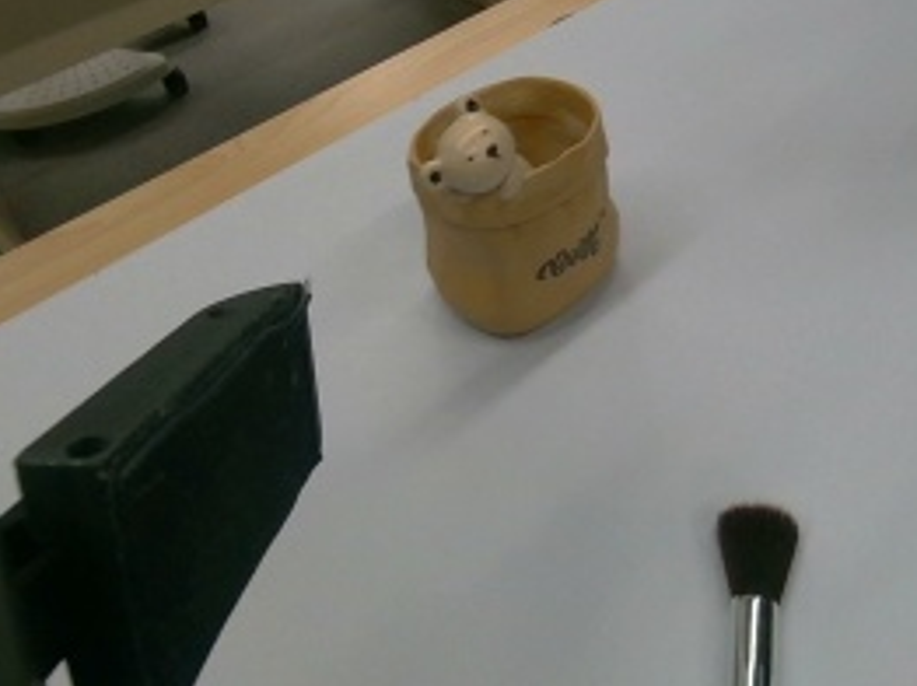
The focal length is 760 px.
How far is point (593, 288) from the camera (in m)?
0.326
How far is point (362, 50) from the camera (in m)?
1.839
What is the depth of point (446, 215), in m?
0.285
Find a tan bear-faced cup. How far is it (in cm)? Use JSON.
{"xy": [519, 204], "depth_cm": 27.6}
